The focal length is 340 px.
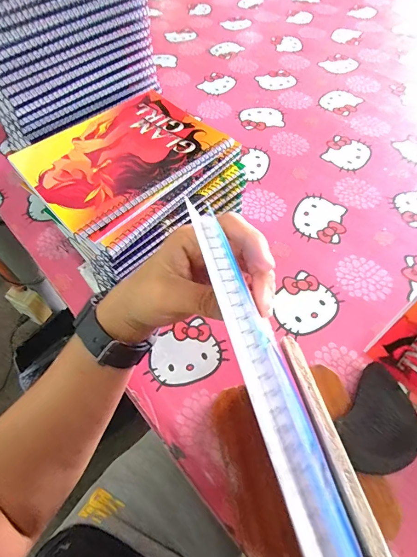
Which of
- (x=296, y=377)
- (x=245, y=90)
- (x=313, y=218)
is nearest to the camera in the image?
(x=296, y=377)

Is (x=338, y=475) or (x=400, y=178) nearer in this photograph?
(x=338, y=475)

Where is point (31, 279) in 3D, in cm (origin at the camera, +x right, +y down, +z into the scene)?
(-47.0, 0.0, 88.7)

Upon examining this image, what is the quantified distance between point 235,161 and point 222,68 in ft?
1.515

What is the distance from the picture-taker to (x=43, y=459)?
260mm

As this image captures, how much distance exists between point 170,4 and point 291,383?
45.09 inches

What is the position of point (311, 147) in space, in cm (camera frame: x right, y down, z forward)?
(17.5, -22.4, 57.4)

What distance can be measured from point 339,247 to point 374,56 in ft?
1.856

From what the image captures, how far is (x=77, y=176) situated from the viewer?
0.346m

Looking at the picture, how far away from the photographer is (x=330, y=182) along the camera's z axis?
528 mm

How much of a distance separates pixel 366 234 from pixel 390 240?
31 mm

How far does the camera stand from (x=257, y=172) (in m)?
0.544

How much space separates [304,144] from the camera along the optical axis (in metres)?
0.579

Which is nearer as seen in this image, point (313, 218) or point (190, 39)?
point (313, 218)

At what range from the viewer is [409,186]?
519 mm

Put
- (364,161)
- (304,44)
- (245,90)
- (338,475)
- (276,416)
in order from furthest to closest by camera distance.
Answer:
1. (304,44)
2. (245,90)
3. (364,161)
4. (338,475)
5. (276,416)

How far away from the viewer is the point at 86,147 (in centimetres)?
36.8

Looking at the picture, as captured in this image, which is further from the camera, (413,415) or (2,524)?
(413,415)

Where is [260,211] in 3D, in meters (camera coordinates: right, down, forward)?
(0.076, -0.099, 0.498)

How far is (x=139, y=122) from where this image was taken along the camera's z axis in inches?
15.41

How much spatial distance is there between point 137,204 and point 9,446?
224 millimetres

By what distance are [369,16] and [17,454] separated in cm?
114.9

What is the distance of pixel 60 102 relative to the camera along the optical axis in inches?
15.36
